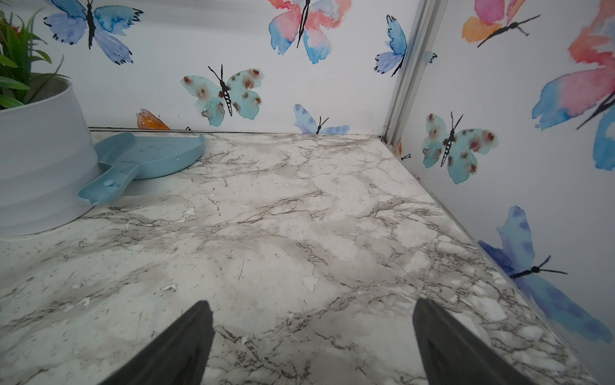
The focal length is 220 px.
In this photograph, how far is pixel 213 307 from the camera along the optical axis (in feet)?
0.598

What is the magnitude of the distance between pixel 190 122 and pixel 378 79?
0.406m

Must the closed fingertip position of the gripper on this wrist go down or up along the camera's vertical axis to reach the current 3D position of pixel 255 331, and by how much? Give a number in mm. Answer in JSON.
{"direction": "down", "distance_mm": 54}

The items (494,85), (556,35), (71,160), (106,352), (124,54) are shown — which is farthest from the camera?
(124,54)

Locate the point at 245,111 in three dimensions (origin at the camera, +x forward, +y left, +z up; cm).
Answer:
(45.6, 13.3, 15.7)

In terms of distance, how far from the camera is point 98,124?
0.416 m

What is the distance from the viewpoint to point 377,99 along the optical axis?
1.581 ft

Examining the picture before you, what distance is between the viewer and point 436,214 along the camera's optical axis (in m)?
0.304

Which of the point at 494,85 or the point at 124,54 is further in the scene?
the point at 124,54

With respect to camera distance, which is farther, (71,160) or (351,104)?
(351,104)

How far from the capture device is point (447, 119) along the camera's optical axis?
0.382 meters

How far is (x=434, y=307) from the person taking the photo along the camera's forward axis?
0.089 meters

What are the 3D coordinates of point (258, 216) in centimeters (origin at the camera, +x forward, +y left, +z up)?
(26.7, 6.2, -2.9)

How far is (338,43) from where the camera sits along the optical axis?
0.413m

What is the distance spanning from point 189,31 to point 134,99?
16.0 centimetres

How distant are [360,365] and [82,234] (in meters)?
0.291

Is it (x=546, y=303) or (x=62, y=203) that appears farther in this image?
(x=546, y=303)

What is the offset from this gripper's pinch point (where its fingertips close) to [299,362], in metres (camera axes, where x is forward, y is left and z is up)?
(0.065, 0.008, -0.068)

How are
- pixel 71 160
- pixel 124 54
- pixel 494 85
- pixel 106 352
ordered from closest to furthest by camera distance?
pixel 106 352 → pixel 71 160 → pixel 494 85 → pixel 124 54

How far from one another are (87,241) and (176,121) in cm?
29.5

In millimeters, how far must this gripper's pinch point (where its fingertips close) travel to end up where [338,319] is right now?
107

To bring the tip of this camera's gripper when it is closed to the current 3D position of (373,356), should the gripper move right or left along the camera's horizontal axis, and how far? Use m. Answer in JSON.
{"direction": "right", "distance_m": 0.050}

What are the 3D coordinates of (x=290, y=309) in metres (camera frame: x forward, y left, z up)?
(0.188, 0.016, -0.096)

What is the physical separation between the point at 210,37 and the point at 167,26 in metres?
0.067

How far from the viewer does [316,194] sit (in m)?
0.311

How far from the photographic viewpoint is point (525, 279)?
0.897 feet

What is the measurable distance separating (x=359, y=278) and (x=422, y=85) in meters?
0.400
